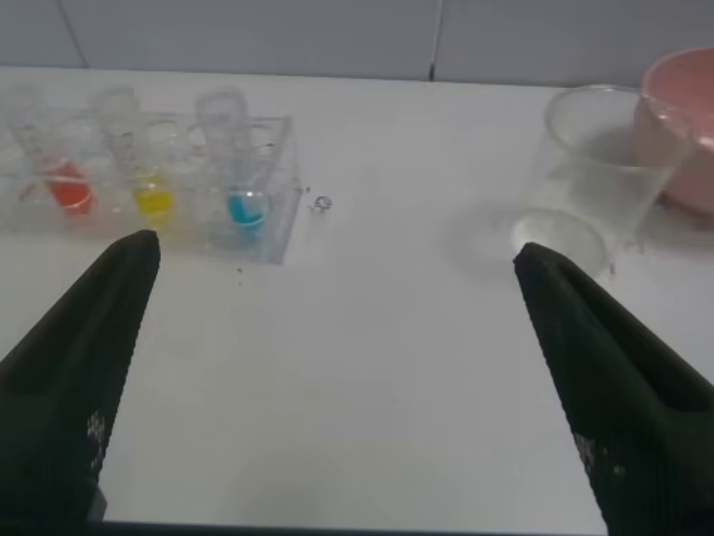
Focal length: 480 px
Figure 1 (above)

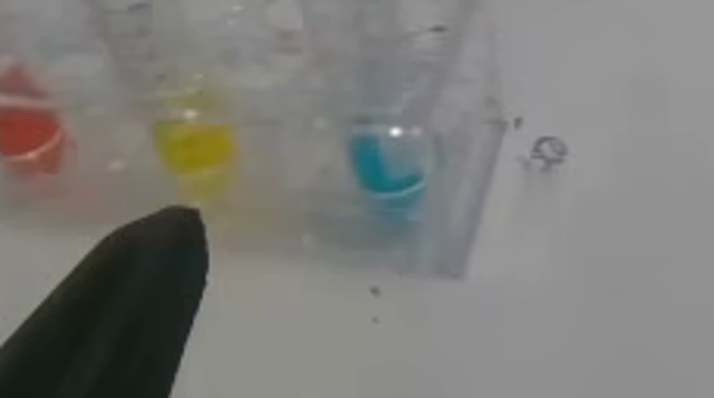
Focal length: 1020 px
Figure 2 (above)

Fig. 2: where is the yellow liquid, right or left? left
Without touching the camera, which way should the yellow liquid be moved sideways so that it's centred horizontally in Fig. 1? right
